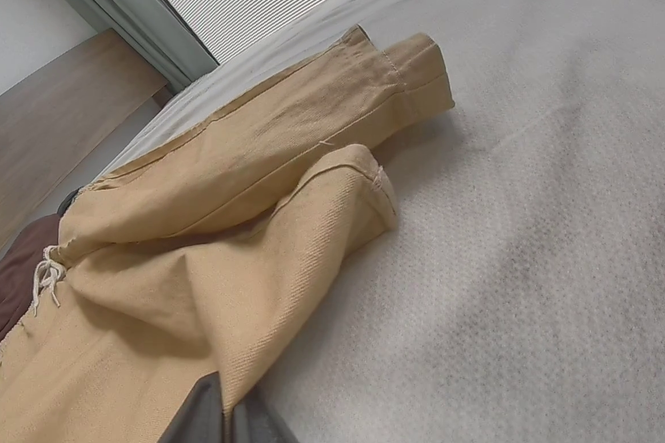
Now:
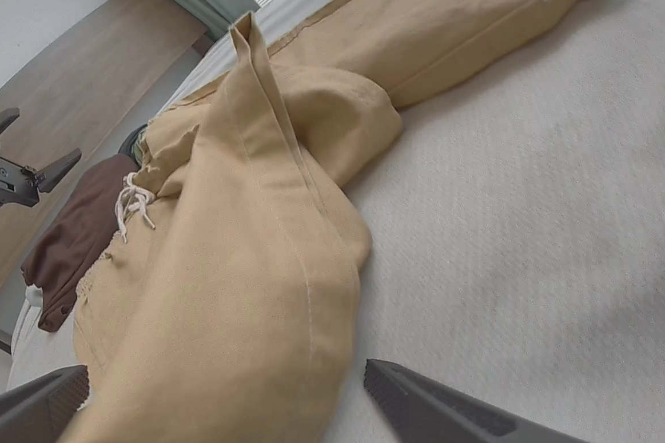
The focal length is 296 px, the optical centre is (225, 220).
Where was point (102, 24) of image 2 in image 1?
[64, 71]
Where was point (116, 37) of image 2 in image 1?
[77, 86]
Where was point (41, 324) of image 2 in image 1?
out of view
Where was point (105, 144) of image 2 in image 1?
[53, 194]
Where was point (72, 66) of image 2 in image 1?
[31, 111]
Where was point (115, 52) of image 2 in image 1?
[74, 101]
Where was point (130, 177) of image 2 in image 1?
[48, 250]
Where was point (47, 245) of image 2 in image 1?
out of view
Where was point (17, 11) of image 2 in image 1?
out of view
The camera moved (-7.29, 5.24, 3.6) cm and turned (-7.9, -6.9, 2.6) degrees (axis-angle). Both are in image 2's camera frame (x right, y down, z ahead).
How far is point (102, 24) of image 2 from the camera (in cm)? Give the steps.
Same point in image 1: (64, 71)
Lens distortion: too large to triangulate
Depth ≈ 97.8 cm
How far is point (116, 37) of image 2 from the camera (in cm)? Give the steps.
Same point in image 1: (77, 86)
Lens distortion: too large to triangulate
Depth ≈ 100.6 cm
